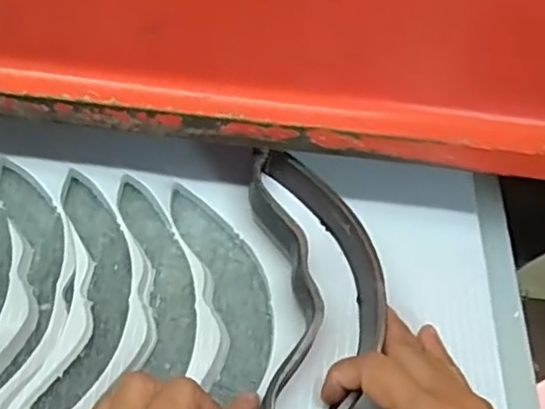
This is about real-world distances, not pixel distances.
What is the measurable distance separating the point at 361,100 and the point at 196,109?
0.106m

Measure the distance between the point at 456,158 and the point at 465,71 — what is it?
0.176ft

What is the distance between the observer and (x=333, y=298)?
0.403 meters

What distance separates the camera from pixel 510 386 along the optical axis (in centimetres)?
41.9

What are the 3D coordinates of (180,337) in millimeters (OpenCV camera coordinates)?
(-62, 88, 401)

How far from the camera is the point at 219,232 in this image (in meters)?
0.448

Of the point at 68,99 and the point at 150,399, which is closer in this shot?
the point at 150,399

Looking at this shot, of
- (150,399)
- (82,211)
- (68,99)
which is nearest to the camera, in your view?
(150,399)

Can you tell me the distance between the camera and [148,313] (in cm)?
39.9

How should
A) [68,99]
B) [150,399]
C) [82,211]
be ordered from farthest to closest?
1. [82,211]
2. [68,99]
3. [150,399]

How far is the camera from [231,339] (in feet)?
1.324

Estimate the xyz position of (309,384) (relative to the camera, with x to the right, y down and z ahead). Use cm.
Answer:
(2.1, 10.8, 36.9)

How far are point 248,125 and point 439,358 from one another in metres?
0.184

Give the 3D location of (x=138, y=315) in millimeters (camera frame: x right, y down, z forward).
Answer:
(-87, 72, 390)

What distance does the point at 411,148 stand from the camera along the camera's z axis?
41.5 centimetres

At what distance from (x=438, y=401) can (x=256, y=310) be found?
0.466 feet

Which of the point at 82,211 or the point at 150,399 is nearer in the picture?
the point at 150,399

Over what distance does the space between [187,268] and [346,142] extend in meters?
0.135

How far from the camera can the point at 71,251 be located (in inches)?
16.19

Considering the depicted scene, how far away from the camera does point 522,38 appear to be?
0.388 meters

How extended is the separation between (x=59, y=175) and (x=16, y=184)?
3.7 centimetres

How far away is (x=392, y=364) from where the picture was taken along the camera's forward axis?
330 mm
